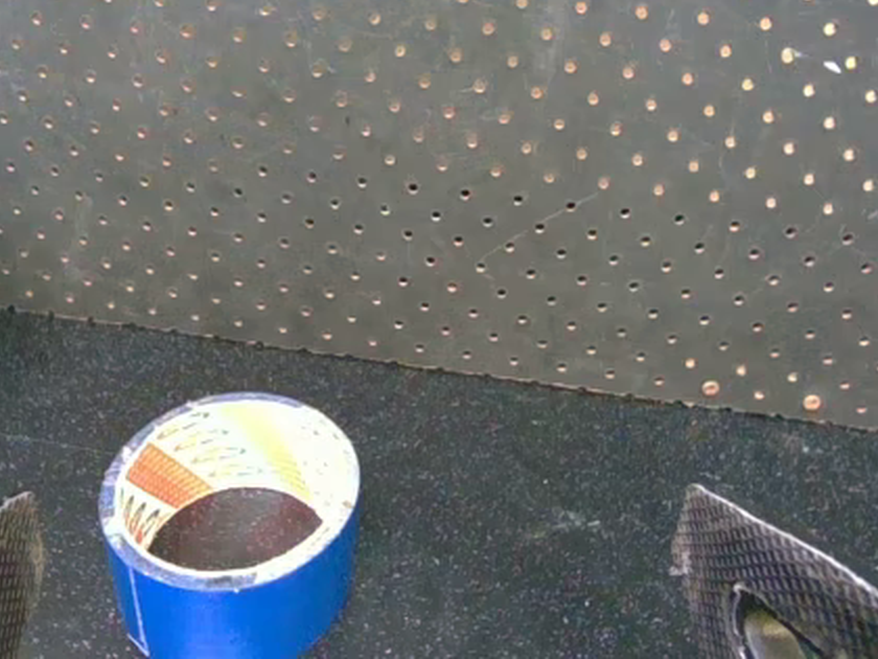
| the tape roll left/right from fingers (mm; use signs: + is right) | -58 |
| tool tip to the tape roll along axis (mm) | 143 |
